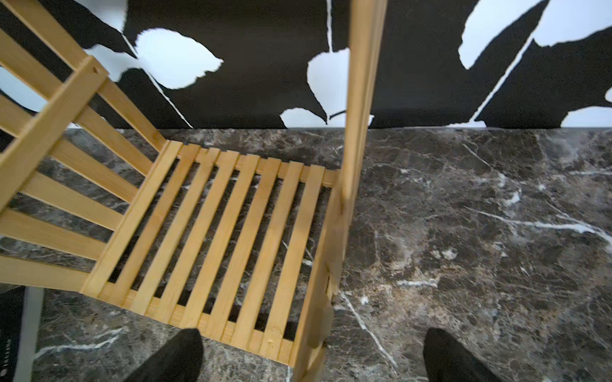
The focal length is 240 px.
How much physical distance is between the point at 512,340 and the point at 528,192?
16.2 centimetres

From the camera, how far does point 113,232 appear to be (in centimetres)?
32.7

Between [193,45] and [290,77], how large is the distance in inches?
4.46

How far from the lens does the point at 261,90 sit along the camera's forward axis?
1.064 ft

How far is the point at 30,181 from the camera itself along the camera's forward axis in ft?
0.69

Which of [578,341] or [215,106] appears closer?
[578,341]

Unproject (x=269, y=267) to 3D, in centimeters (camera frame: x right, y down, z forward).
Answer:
(-4.2, 8.2, 26.8)

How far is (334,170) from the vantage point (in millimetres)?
329

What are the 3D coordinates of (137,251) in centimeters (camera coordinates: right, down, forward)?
(-20.4, 6.9, 29.0)

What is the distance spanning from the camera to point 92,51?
0.30 m

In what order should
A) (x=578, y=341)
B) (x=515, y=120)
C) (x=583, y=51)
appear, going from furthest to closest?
(x=515, y=120)
(x=583, y=51)
(x=578, y=341)

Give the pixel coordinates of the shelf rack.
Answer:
[361,93]

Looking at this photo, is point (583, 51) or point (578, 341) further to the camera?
point (583, 51)

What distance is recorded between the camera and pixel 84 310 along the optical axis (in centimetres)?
28.6

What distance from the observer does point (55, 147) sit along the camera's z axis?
22.8 cm

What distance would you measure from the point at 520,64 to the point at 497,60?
0.089ft

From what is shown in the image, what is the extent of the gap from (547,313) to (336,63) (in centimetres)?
33.0

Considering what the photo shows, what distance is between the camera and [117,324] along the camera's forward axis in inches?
10.82
